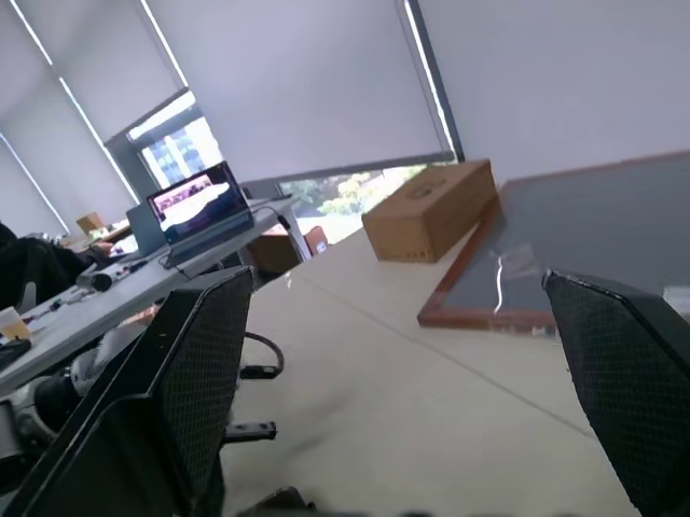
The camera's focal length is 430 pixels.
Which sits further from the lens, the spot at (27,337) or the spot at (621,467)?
the spot at (27,337)
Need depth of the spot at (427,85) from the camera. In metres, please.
approximately 0.970 m
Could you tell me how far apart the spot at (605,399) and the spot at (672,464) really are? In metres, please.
approximately 0.016 m
